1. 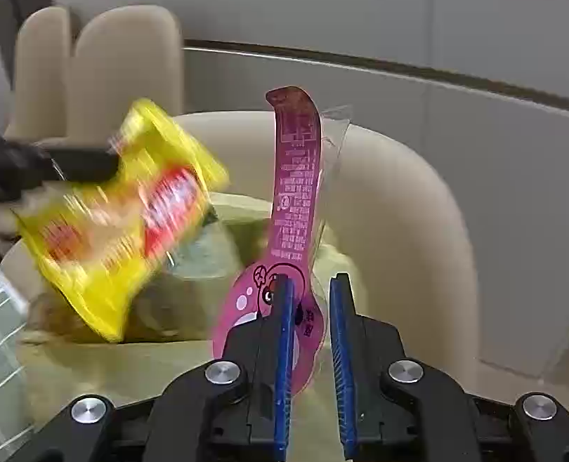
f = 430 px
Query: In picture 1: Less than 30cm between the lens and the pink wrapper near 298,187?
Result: Yes.
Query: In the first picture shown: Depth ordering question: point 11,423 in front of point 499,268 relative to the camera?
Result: Yes.
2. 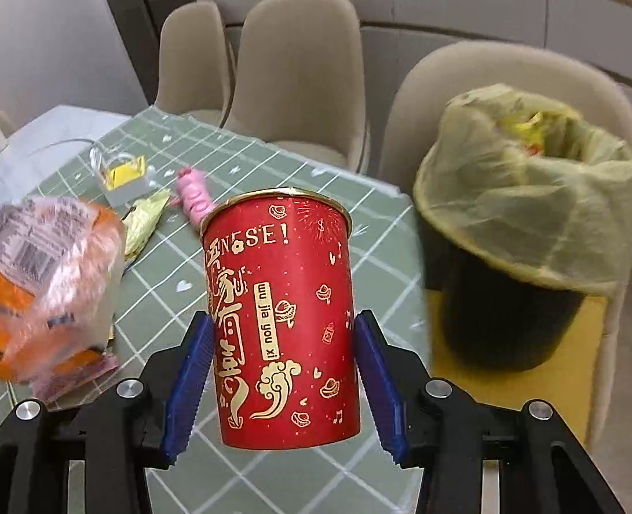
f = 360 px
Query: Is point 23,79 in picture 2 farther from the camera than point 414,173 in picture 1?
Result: Yes.
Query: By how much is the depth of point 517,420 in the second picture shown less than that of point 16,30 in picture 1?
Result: 142.3cm.
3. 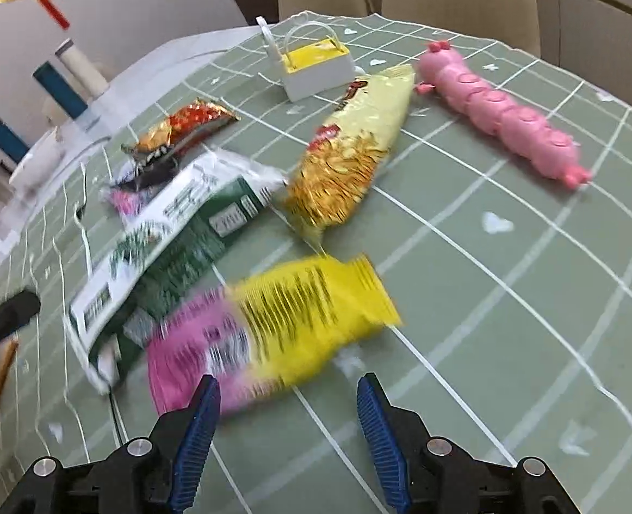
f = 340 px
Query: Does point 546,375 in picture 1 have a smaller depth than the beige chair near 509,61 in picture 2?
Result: No.
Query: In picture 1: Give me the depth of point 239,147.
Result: 36.4cm.
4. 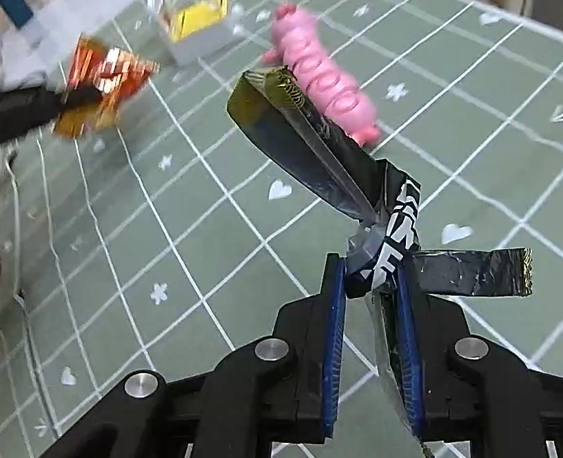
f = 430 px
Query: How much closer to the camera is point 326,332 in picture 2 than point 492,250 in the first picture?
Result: 71.8cm.
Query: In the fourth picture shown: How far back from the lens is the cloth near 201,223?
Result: 27.1cm.
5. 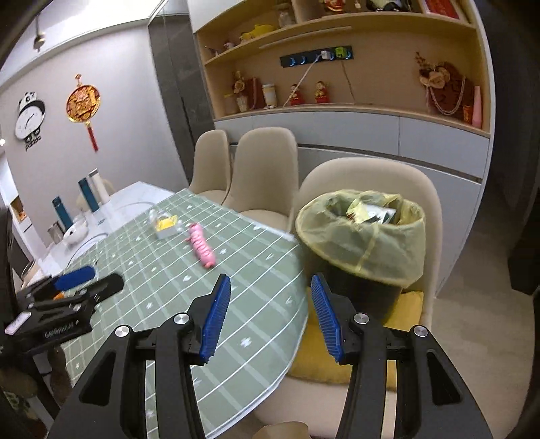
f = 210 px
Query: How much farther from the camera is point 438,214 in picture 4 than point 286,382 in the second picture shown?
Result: 10.5cm.
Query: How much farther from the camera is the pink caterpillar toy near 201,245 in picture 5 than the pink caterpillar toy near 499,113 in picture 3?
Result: 26.8cm.
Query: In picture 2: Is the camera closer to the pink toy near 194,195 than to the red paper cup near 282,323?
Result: No.
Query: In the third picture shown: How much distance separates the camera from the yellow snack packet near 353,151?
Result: 17.0cm.
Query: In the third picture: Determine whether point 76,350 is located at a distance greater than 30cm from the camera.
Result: No.
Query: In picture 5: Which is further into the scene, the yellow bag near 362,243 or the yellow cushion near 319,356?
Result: The yellow cushion.
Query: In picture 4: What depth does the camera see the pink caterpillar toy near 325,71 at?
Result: 26.0cm.
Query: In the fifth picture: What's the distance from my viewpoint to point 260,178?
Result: 107.4cm.
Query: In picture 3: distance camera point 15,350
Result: 23.5cm.
